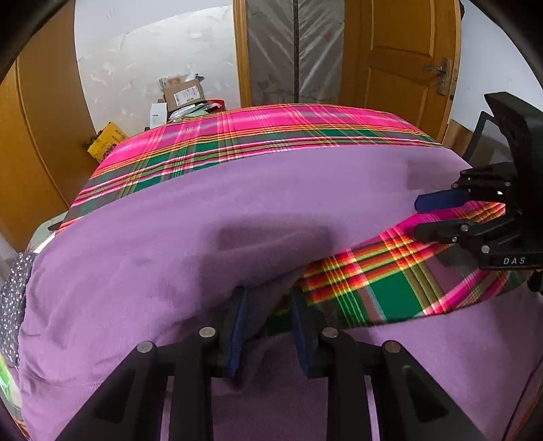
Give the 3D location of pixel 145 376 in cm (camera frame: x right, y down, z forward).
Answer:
(-4.3, 4.8, 5.1)

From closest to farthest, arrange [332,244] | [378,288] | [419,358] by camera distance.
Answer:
[419,358] → [378,288] → [332,244]

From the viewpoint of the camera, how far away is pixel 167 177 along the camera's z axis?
22.7 cm

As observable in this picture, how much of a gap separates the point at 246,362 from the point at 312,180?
174 millimetres

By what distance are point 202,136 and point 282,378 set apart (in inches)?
13.65

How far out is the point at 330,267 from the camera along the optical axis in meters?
0.15

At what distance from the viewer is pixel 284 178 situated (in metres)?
0.20

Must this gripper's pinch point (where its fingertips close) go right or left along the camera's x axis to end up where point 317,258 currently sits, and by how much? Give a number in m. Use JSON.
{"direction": "right", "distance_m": 0.035}

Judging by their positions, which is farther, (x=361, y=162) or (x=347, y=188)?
(x=361, y=162)

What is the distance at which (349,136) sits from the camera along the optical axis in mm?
300

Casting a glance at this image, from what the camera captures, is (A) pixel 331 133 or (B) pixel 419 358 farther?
(A) pixel 331 133

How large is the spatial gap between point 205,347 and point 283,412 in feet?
0.21

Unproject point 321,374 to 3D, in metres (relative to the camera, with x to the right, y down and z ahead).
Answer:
(0.020, 0.051, 0.064)

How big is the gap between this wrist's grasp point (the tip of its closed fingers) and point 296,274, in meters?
0.02

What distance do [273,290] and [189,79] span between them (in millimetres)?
1179

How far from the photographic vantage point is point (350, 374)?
54 millimetres

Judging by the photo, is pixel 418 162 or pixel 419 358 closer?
pixel 419 358

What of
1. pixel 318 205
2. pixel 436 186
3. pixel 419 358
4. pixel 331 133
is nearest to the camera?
pixel 419 358

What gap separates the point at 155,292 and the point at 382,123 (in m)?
0.51

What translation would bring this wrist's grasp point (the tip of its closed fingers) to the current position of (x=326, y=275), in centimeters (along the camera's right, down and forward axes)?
(4.1, -0.8, 1.2)

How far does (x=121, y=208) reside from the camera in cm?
17.9

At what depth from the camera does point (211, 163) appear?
9.49 inches

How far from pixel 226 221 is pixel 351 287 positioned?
11.1 centimetres

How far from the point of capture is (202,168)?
23.5 centimetres

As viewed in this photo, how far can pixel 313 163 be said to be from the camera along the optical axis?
0.735ft

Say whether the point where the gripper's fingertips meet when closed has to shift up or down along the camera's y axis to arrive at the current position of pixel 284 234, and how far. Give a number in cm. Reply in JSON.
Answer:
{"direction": "up", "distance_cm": 3.7}

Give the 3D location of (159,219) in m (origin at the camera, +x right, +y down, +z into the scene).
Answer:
(-0.101, -0.017, 0.173)
